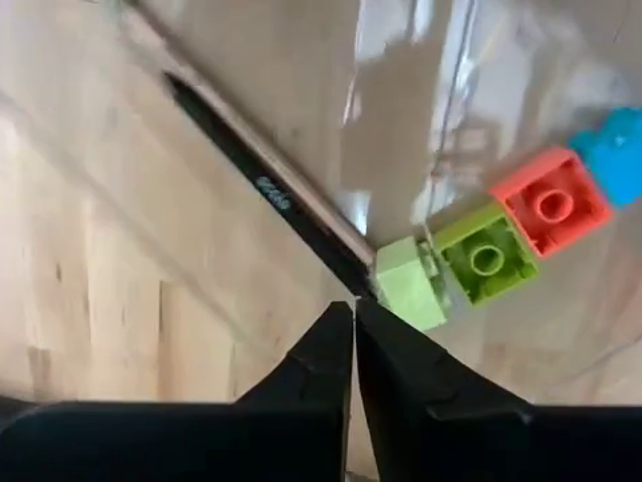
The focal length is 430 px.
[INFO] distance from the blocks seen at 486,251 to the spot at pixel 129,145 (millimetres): 175
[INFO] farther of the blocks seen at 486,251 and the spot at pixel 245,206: spot at pixel 245,206
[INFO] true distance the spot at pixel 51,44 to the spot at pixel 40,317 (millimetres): 150
